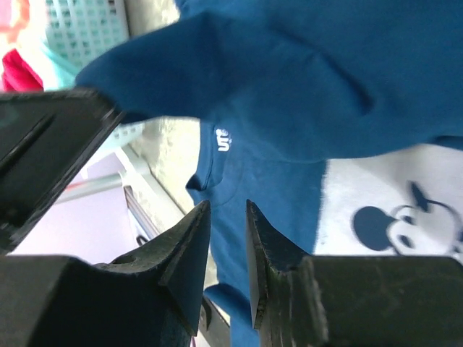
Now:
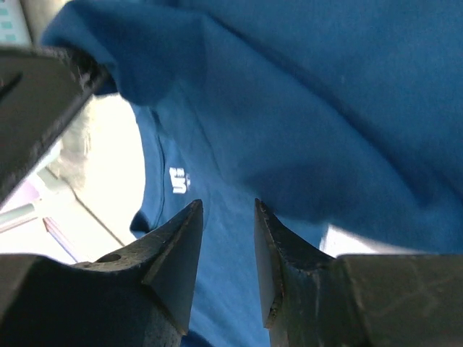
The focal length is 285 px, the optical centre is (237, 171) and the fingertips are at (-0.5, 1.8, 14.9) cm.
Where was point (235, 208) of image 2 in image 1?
[261, 157]
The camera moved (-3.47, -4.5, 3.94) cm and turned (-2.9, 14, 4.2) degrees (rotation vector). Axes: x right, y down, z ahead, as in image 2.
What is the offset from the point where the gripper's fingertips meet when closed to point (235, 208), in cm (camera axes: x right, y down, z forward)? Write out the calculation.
Match in image 1: (261, 157)
Lens distortion: small
Without the rotation = (261, 157) rotated by (2.9, -14, -4.2) degrees = (189, 143)
Shift in y = 143 - 208 = -65 px
Pixels from centre = 143 - 171 = -28 px
Depth = (focal length · move down - pixels from centre · move ahead) / shift = (285 · (-4.5) - (-28) · 3.94) / (-65) = (-1282.5 - (-110.32)) / (-65) = -1172.18 / (-65) = 18.0 cm
Right of the camera = (x - centre x) · depth / focal length = (235 - 237) · 18.0 / 285 = -0.1 cm
Down from the camera = (y - centre y) · depth / focal length = (208 - 171) · 18.0 / 285 = 2.3 cm
From the fingertips = (right, down, depth) - fingertips = (-0.1, 2.3, 18.0) - (-0.5, 1.8, 14.9) = (0.4, 0.5, 3.1) cm
If I closed now, would that point be between the fingertips? no
